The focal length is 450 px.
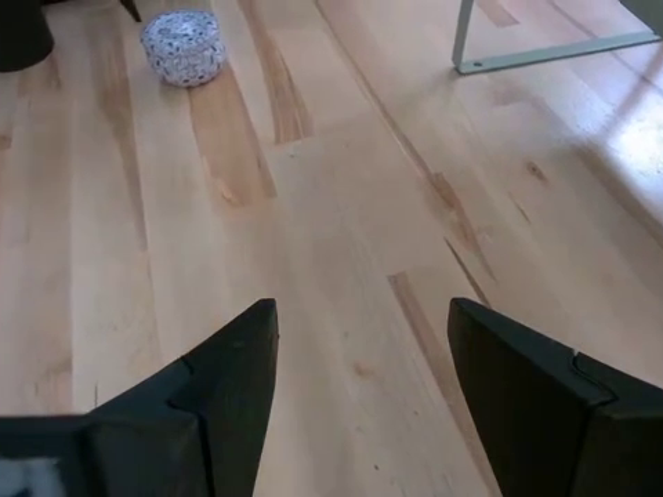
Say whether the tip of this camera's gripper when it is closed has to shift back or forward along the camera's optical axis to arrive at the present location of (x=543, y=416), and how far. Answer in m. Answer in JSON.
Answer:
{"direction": "back", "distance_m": 0.039}

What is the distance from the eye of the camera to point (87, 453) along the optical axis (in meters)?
0.034

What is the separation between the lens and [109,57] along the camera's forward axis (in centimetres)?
39.6

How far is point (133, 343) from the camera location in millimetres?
242

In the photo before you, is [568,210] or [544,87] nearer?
[568,210]

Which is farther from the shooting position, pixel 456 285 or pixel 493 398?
pixel 456 285

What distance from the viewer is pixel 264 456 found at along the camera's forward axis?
20.9 centimetres

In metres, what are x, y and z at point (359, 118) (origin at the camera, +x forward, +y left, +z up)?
(0.340, -0.021, 0.099)

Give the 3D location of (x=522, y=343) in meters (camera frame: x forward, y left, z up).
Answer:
(0.080, -0.034, -0.017)

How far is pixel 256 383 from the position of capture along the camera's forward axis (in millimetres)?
83

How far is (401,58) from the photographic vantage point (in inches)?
15.06

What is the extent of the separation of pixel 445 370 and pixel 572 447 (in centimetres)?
17.1

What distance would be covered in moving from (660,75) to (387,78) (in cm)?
22.2

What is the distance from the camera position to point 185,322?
0.814ft

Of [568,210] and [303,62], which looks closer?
[568,210]

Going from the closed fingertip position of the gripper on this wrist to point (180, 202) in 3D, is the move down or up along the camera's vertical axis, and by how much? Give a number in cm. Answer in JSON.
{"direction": "up", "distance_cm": 4.9}

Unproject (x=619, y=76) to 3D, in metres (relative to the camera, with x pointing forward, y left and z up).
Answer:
(0.361, -0.234, 0.140)

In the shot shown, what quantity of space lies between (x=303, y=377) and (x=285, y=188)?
0.130m

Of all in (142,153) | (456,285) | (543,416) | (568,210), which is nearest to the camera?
(543,416)

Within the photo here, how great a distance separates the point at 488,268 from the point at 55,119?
34.0cm

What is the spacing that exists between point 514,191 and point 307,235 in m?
0.140

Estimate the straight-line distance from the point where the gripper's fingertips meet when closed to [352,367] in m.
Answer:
0.130

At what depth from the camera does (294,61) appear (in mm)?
384

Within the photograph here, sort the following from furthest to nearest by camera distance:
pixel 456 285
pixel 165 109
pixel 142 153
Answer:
pixel 165 109
pixel 142 153
pixel 456 285

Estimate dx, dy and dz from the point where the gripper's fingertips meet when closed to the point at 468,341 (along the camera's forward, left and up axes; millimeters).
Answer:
(-14, -19, -2)

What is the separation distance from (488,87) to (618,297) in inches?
7.60

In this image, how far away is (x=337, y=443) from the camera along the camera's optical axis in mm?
211
